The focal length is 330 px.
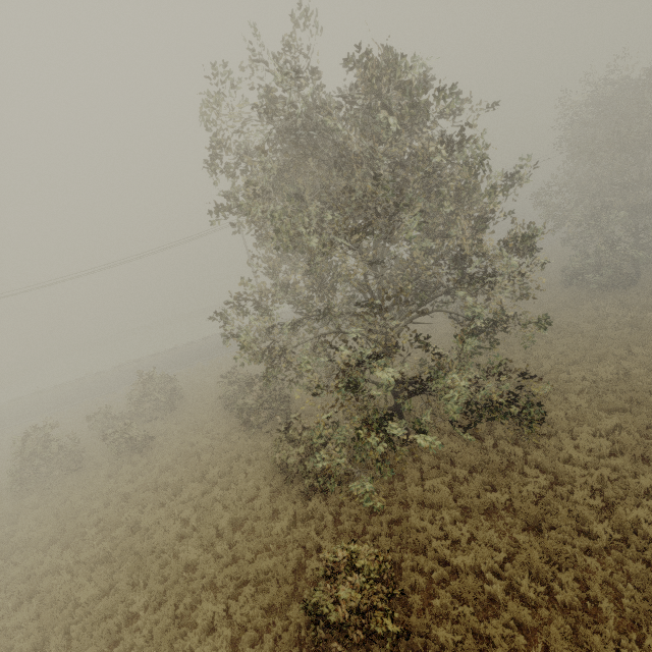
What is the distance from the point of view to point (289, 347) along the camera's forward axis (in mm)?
12312

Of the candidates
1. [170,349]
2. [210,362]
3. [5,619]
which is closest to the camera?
[5,619]

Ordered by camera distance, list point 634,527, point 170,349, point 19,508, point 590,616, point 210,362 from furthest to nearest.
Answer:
point 170,349
point 210,362
point 19,508
point 634,527
point 590,616

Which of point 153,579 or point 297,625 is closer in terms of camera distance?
point 297,625

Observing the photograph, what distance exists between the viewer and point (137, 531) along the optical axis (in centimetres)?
1329

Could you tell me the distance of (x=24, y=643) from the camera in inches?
374

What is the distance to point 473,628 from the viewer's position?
7.55 m

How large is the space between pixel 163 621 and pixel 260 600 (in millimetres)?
2753

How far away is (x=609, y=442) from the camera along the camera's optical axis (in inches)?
443

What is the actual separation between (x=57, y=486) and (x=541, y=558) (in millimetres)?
22258

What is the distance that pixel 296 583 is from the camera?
9484 millimetres

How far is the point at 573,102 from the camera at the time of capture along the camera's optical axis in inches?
856

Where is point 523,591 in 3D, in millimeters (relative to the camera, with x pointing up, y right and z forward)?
(-6408, 4760, 7871)

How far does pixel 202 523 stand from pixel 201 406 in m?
11.2

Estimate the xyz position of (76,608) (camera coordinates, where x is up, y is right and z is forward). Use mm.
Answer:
(-9221, -8124, 10633)

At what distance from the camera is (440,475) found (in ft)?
38.4

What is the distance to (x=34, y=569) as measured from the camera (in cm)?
1230

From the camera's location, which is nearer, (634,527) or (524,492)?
(634,527)

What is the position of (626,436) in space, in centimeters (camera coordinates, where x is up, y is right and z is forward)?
(-367, 997, 1083)

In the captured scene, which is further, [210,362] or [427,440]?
[210,362]

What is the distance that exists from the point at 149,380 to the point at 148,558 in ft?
43.2
